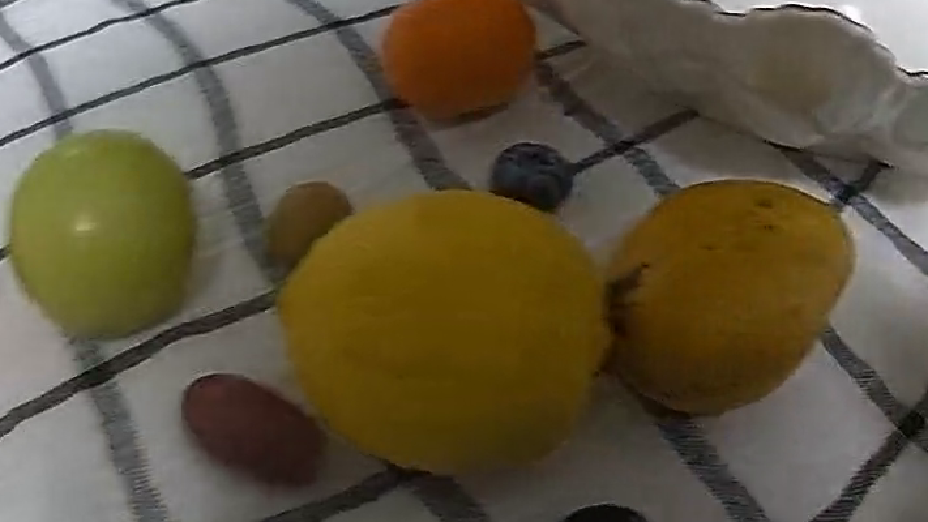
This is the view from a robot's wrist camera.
Input: Which side edge of the image, right or left, would the mango at (731, 292) reach if pushed sideways along the longest route out?
A) right B) left
Output: B
Input: Which direction, right or left from the camera's perspective, does the small dark fruit at (531, 175) travel if someone pushes it directly away from the green apple at (101, 231)?
A) left B) right
Output: B
Input: To widen the gap between the small dark fruit at (531, 175) and the green apple at (101, 231) by moving only the green apple at (101, 231), should it be shoved right or left in the image?
A) left B) right
Output: A
